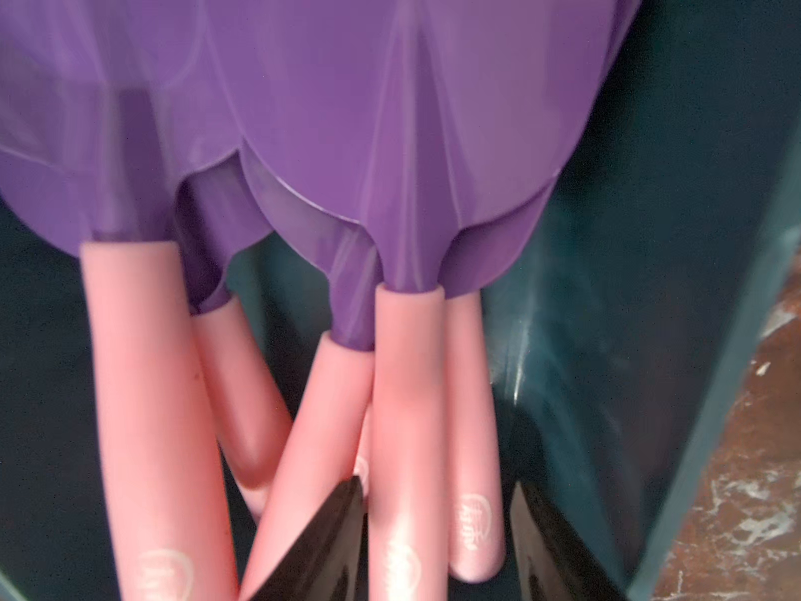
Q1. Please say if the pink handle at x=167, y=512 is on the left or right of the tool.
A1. Hmm, left.

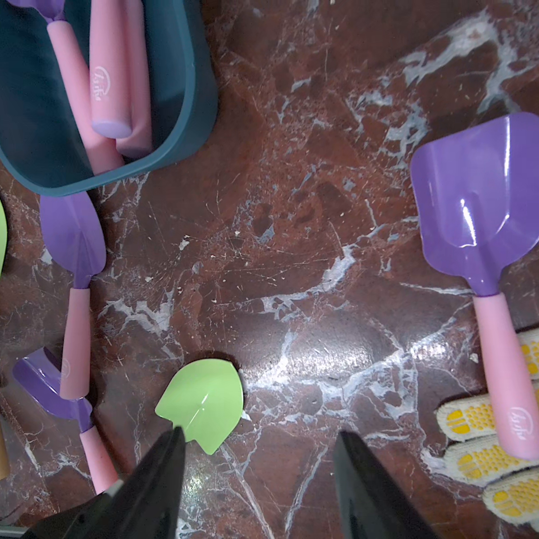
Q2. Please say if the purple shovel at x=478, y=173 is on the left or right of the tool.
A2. Hmm, right.

